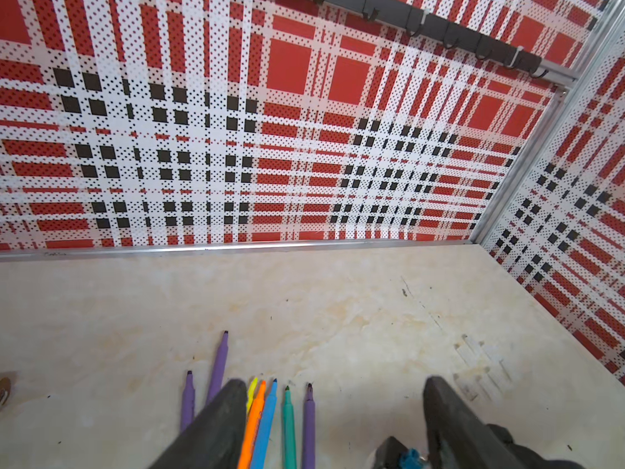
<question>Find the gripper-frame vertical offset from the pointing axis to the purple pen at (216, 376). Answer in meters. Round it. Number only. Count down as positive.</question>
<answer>0.25</answer>
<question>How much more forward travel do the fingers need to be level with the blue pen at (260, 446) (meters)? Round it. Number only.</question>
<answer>0.13</answer>
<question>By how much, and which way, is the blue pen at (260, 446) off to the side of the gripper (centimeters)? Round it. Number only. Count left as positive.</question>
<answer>9</answer>
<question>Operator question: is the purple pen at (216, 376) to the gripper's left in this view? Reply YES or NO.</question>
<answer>YES</answer>
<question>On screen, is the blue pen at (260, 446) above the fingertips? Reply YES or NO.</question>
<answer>NO</answer>
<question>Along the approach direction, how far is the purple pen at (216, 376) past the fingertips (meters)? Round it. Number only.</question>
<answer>0.20</answer>
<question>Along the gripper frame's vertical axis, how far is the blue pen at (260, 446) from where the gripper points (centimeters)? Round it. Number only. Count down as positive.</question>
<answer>27</answer>
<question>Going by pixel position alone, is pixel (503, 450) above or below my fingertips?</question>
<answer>below</answer>
